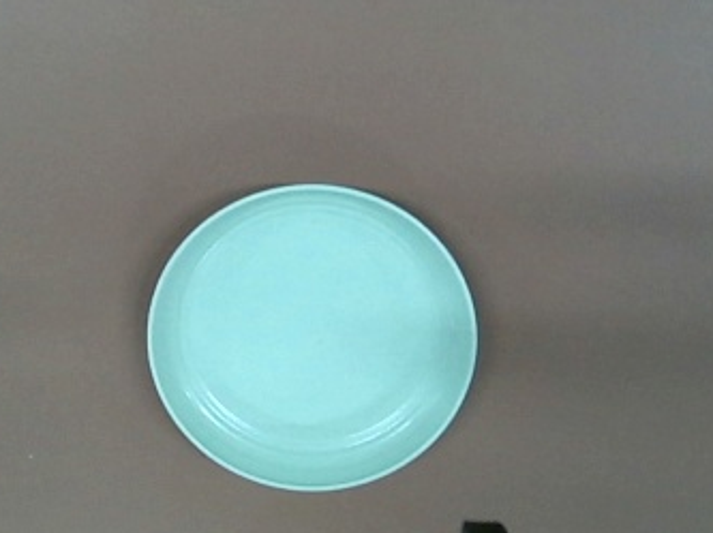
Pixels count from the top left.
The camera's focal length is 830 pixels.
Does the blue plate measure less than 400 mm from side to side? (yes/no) yes
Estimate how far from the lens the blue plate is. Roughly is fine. 515 mm
